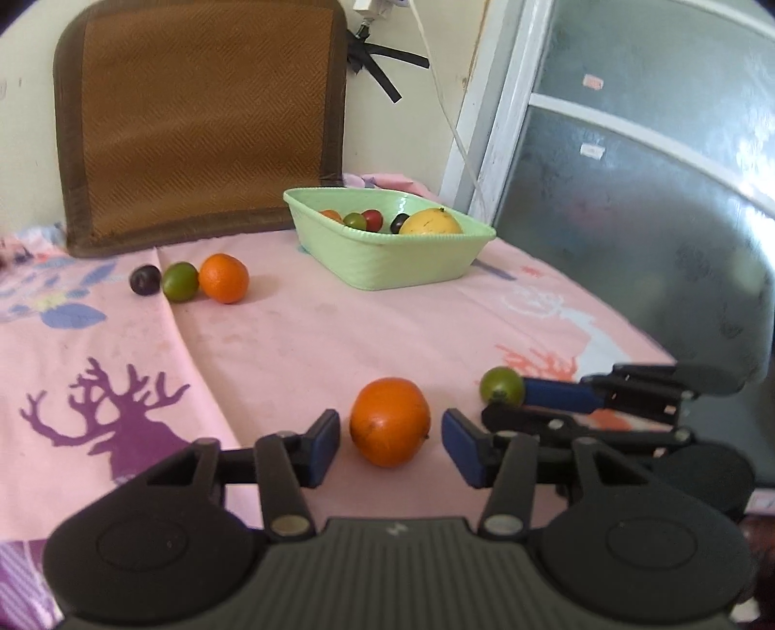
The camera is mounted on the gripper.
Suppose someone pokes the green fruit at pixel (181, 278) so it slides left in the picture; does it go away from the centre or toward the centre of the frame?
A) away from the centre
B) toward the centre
A) away from the centre
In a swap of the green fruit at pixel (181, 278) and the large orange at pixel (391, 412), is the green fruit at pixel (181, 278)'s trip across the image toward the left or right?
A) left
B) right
B) right
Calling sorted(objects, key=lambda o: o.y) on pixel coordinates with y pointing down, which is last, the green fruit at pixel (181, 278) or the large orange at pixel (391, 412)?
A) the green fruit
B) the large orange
B) the large orange
